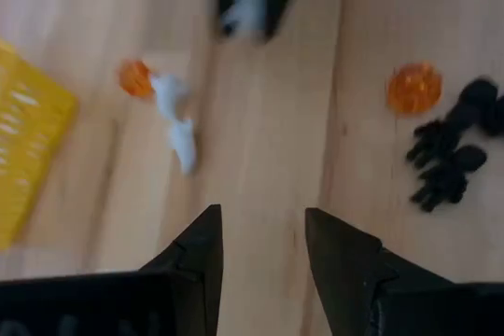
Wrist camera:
- Which way should the camera pan to bring the orange pumpkin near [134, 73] to the middle of the frame: left or right?
Options: right | left
- left
- Of the left or right border of the picture, which does the orange pumpkin sit away from?
Options: left | right
- right
- Relative to the yellow bin near [12, 107], is steering to the left a move away from or toward it?
Options: toward | away from
- toward
- I want a half-size crop that includes the part of the yellow bin near [12, 107]. Which half do I discard, right or left?
Options: left | right
- right
